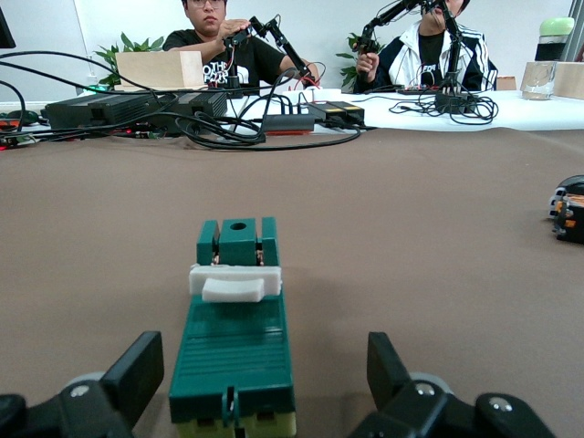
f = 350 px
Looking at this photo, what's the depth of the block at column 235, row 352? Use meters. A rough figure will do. 0.13 m
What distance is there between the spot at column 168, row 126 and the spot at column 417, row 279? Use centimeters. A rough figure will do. 53 cm
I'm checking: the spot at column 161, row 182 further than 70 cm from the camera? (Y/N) N
